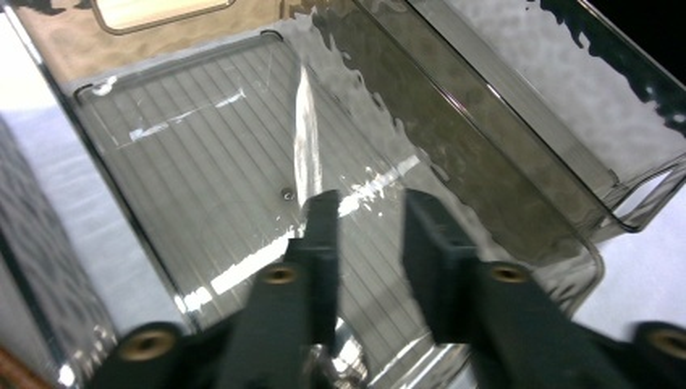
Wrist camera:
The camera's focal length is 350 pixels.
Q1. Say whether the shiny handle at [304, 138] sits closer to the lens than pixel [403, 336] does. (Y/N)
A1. N.

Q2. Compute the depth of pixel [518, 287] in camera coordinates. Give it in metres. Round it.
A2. Approximately 0.07 metres.

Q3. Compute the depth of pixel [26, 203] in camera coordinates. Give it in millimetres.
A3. About 151 millimetres.

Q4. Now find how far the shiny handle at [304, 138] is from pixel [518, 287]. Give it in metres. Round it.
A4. About 0.19 metres.

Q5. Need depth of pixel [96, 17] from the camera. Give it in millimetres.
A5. Somewhere near 190 millimetres.

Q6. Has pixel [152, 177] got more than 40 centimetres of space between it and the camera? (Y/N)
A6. N.

